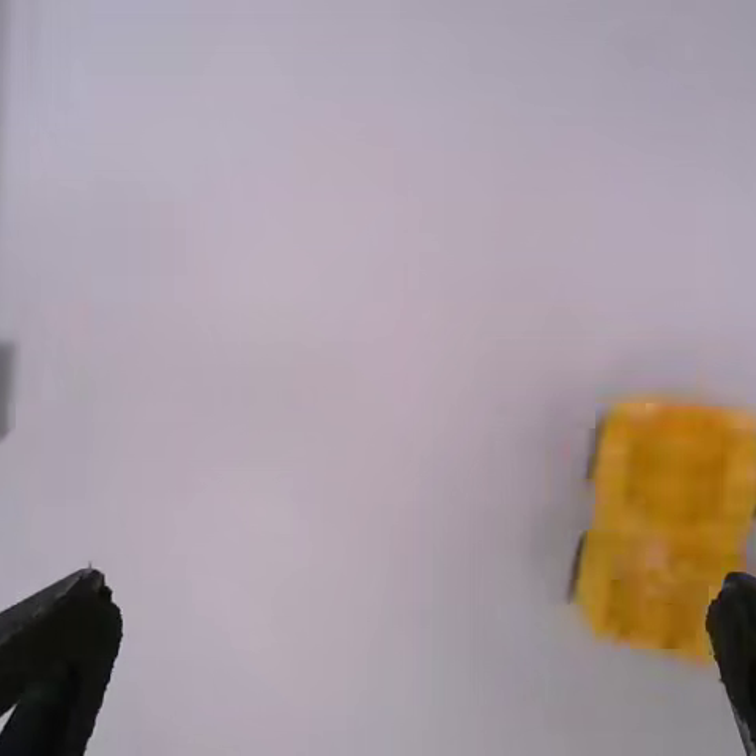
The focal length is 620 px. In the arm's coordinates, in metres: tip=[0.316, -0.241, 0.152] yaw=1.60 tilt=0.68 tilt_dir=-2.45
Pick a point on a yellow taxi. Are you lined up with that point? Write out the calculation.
Yellow taxi: pixel (671, 520)
Where the gripper would land, going straight down: (594, 496)
Offset right in the picture ≈ 0.027 m
Offset up in the picture ≈ -0.008 m
Picture right, in the arm's axes = (cos(yaw), sin(yaw)) = (cos(1.60), sin(1.60)) = (-0.029, 1.000)
Picture up, in the arm's axes = (-sin(yaw), cos(yaw)) = (-1.000, -0.029)
Move = offset right × picture right + offset up × picture up = 0.027 × (-0.029, 1.000) + (-0.008) × (-1.000, -0.029) = (0.007, 0.027) m
Goal = tip + move = (0.316, -0.241) + (0.007, 0.027) = (0.323, -0.214) m
Length of the move = √(0.007² + 0.027²) = 0.028 m
Lined up (within 0.02 m)? 0.028 ≥ 0.02, so no
